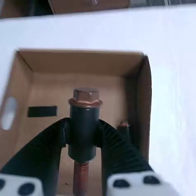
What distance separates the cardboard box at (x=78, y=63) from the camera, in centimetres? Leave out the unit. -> 28.9
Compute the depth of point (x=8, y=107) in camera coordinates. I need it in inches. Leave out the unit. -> 12.1
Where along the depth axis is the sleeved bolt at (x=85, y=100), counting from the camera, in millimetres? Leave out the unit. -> 125
